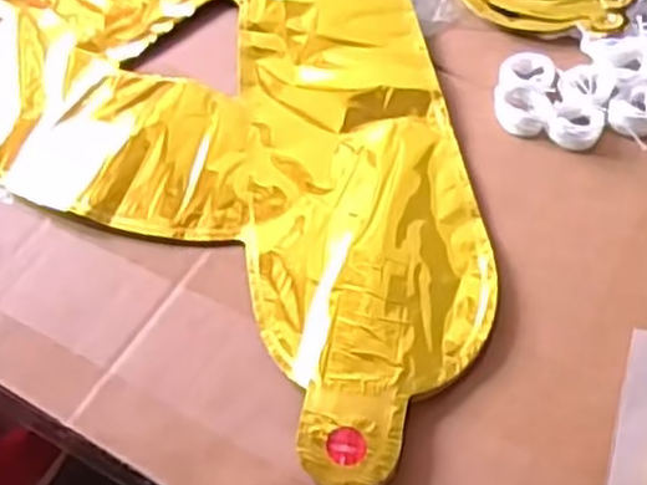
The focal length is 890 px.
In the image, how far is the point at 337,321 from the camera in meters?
0.390

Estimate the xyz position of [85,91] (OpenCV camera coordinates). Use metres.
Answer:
(-0.132, -0.085, 0.506)

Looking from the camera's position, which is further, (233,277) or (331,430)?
(233,277)

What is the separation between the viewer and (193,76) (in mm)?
503

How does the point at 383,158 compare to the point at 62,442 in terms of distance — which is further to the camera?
the point at 383,158

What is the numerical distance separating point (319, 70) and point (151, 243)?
13.1 centimetres

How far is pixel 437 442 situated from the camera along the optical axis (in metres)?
0.362

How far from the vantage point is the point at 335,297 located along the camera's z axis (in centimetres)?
39.8

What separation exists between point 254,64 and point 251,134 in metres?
0.053

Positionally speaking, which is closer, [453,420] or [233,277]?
[453,420]

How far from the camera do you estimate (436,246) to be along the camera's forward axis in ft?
1.342

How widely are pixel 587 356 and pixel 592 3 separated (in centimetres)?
21.4

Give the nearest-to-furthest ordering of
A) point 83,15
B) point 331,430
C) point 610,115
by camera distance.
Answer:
point 331,430, point 610,115, point 83,15

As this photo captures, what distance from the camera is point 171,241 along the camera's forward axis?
1.446 ft

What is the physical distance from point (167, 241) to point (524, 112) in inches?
7.43

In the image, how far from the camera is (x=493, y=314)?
1.268 feet

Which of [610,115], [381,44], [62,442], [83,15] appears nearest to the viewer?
[62,442]

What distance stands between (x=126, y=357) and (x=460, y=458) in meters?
0.155

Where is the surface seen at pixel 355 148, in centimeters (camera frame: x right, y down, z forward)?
(1.6, -4.8, 44.9)

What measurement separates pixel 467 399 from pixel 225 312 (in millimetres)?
116

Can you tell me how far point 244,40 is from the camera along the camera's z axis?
505 millimetres

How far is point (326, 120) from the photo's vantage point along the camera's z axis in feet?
1.519

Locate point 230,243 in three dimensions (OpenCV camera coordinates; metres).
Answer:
(-0.044, 0.000, 0.434)
